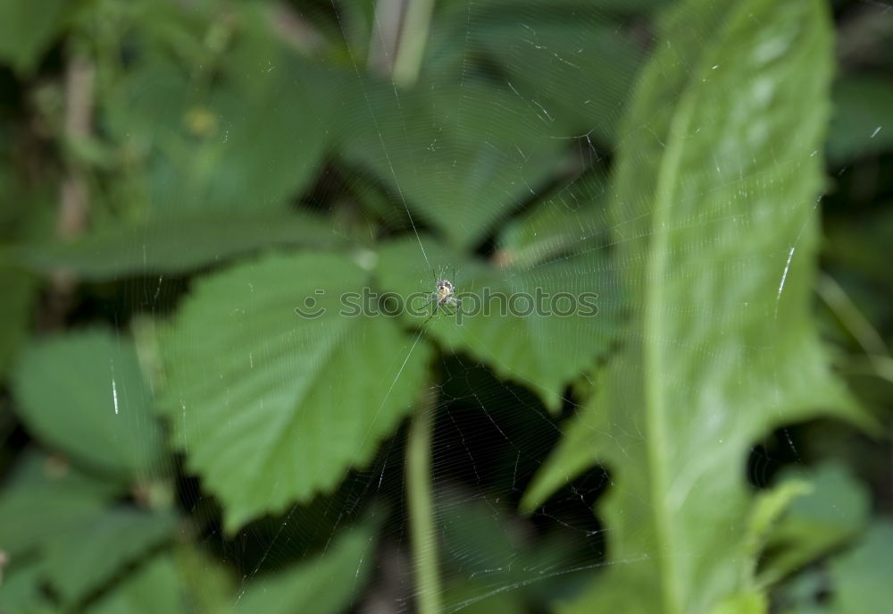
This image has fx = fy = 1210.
### What is the true length of the spider at pixel [443, 297], not its size in pixels in inches? Return JSON.
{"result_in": 0.5}

### Can u tell how long the green leaf at pixel [177, 244] is
(Unit: inches) Return JSON.
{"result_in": 2.5}

### what is distance of the spider at pixel [443, 297] to the camera
(Unit: inches) Return JSON.
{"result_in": 9.4}

### How far apart, point to point, are the green leaf at pixel [177, 244] and the spider at pixel [443, 297] in inches? Return JSON.
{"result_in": 2.2}

### Range to the green leaf at pixel [177, 244] in inches? Return JSON.
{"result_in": 9.6}

